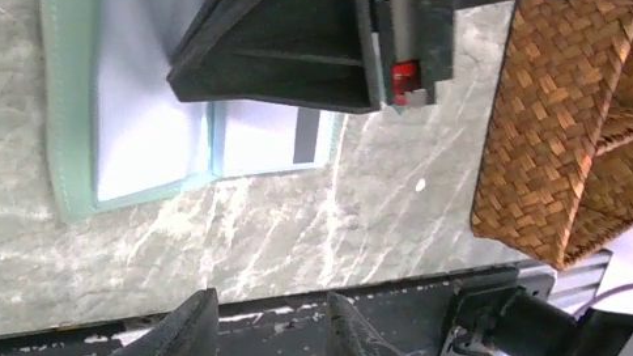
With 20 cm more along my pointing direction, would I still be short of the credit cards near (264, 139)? no
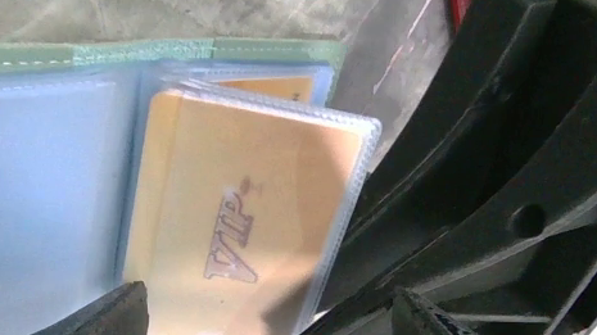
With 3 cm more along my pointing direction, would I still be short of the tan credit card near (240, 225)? no
